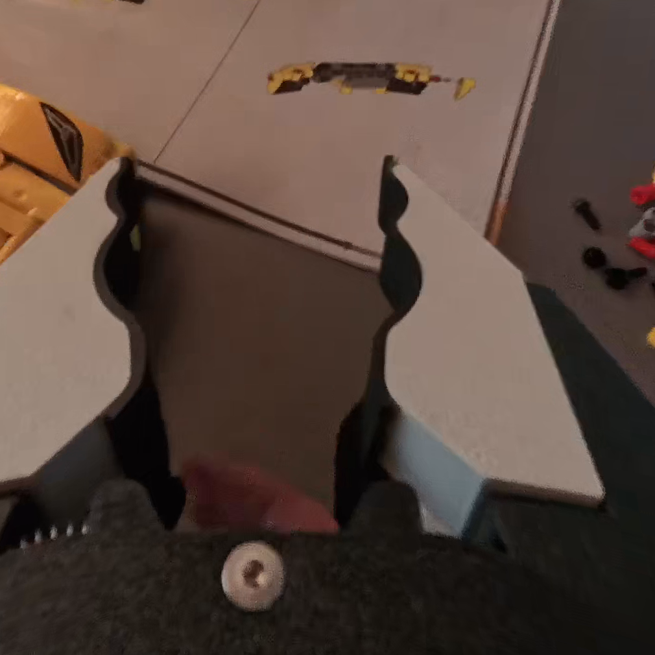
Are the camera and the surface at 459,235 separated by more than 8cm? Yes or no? Yes
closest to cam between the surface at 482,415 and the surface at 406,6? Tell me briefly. The surface at 482,415 is closest.
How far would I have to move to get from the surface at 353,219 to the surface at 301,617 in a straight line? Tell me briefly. 16.6cm or so.
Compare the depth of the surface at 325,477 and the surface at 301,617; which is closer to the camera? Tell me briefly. The surface at 301,617 is in front.
